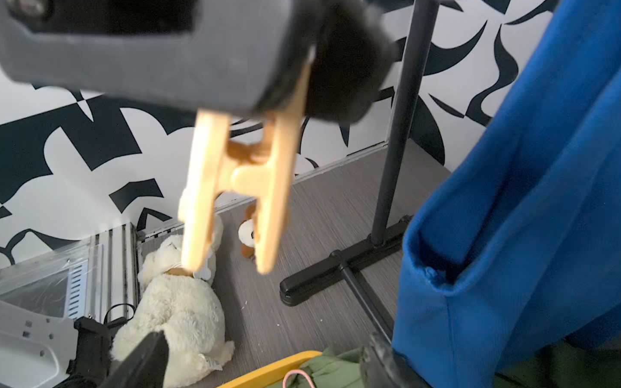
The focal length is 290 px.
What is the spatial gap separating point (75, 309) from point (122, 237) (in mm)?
153

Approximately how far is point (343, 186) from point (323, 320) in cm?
29.5

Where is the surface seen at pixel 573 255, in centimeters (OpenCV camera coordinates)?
(16.1, 3.5, 20.5)

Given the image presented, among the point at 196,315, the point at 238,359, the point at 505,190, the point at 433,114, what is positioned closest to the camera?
the point at 505,190

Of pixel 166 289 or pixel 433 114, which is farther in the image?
pixel 433 114

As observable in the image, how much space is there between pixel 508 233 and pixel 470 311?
0.225 feet

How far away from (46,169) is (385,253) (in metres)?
0.637

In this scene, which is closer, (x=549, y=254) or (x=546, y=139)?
(x=546, y=139)

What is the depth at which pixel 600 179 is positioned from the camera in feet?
0.510

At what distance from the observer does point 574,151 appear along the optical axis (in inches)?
4.83

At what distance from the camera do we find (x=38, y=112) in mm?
412

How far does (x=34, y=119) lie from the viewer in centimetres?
41.4

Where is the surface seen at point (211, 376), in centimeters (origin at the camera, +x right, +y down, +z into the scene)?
(-15.4, 26.1, 44.0)

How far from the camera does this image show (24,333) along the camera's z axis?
0.277 meters

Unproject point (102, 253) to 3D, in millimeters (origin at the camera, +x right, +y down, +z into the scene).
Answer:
(-450, 120, 576)

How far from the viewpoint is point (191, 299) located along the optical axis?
42.2cm

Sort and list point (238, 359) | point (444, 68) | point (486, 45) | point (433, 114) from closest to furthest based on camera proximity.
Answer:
1. point (238, 359)
2. point (486, 45)
3. point (444, 68)
4. point (433, 114)

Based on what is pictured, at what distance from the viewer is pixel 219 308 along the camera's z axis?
44.9cm

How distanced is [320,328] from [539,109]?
1.453 feet

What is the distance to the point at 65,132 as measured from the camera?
0.449 m

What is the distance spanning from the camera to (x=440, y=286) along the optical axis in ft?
0.565

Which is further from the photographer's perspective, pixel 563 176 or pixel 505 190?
pixel 505 190

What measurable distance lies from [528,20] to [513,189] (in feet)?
1.579
